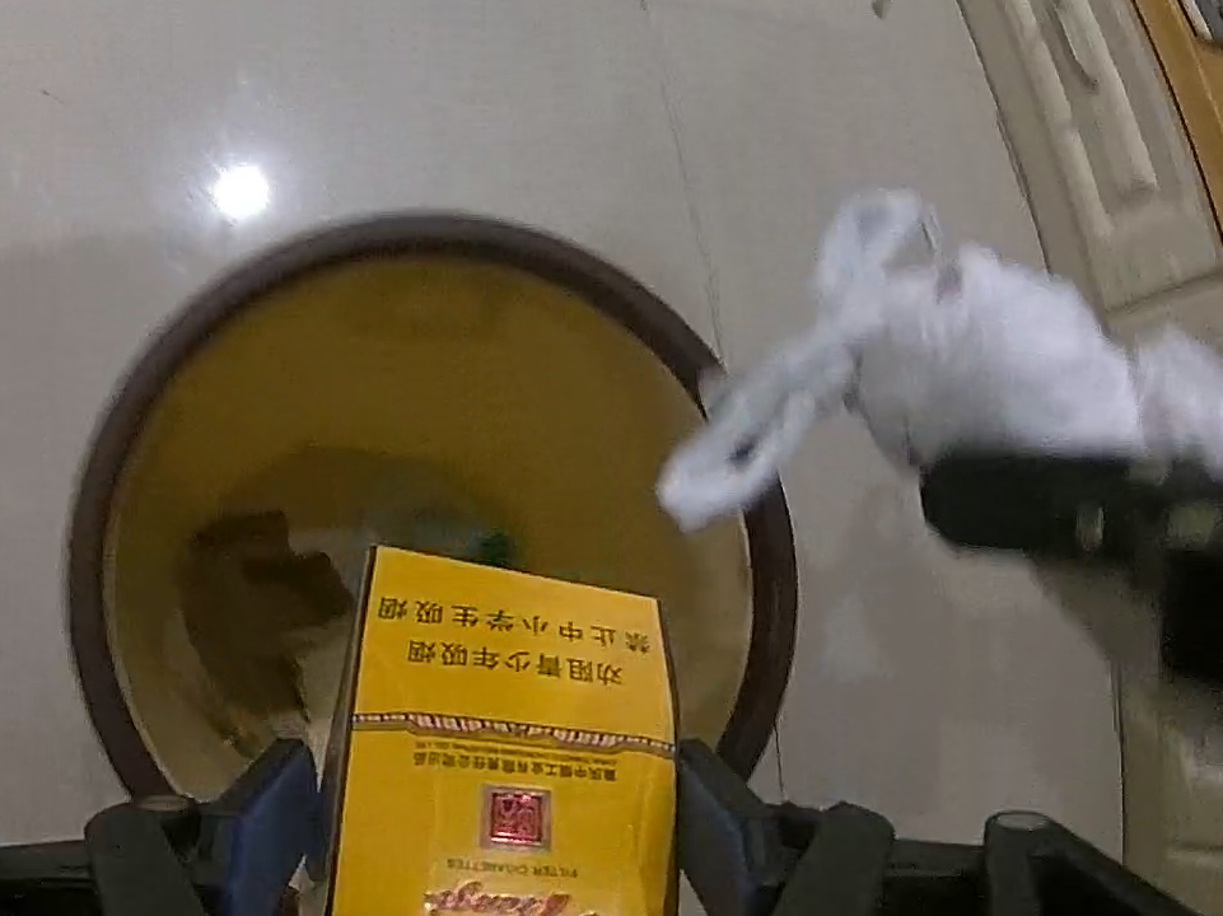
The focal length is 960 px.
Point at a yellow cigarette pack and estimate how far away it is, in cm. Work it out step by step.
Location: (503, 756)
Edges: (340, 783), (675, 795)
Span in pixels = sqrt((675 - 340)**2 + (795 - 783)**2) = 335 px
Physical span ~ 5.0 cm
Depth = focal length * physical span / span in pixels = 960 * 5.0 / 335 = 14.3 cm
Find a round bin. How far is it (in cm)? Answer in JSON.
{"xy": [437, 503], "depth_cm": 54.9}
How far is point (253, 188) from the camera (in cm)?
56.2
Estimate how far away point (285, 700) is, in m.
0.524
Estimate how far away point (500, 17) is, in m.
0.631
